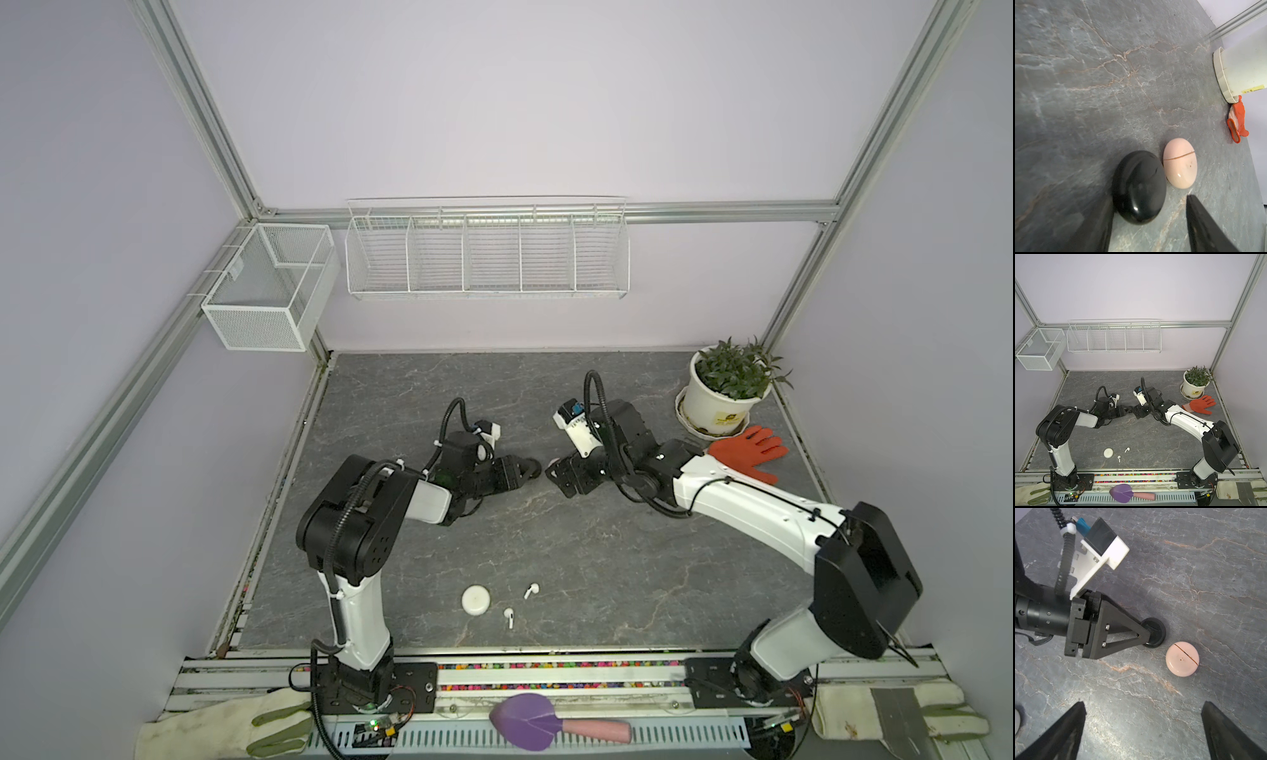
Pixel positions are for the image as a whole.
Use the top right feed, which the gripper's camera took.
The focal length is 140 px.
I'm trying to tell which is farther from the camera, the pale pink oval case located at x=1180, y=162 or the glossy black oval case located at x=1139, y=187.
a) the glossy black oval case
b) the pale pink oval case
b) the pale pink oval case
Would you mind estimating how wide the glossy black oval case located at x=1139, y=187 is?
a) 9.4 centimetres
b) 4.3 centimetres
b) 4.3 centimetres
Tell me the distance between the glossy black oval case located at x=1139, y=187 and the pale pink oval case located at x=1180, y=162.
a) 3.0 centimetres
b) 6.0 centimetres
b) 6.0 centimetres
